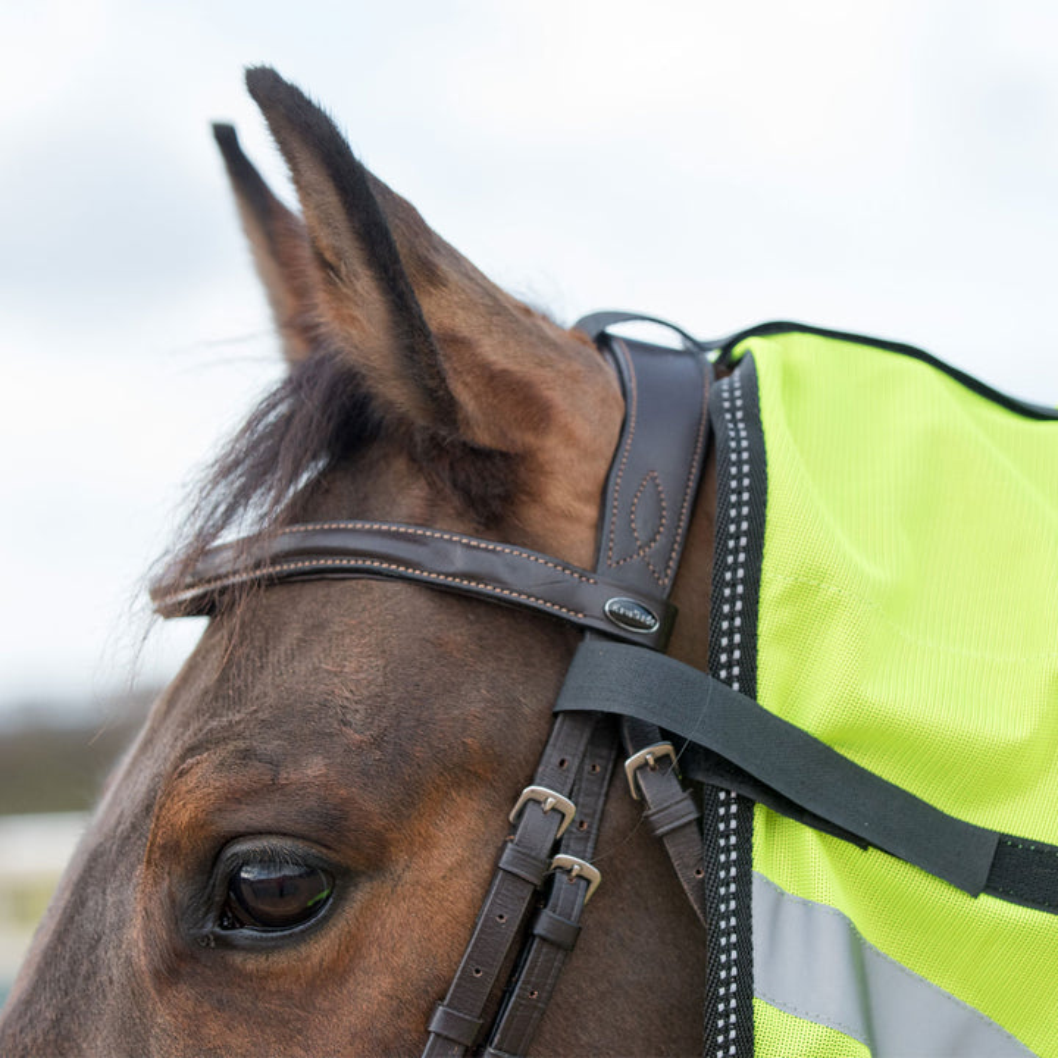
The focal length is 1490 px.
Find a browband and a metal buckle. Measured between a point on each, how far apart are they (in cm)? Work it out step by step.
Browband: pixel (429, 569), depth: about 60.9 cm
Metal buckle: pixel (547, 805), depth: about 58.1 cm
Difference across the image: about 10.3 cm
Depth difference = 60.9 - 58.1 = 2.8 cm
Straight-line distance = sqrt(difference across the image^2 + depth difference^2) = sqrt(10.3^2 + 2.8^2) = 10.7 cm
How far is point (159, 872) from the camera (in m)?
0.58
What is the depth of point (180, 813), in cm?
57.8
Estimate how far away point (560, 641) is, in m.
0.61
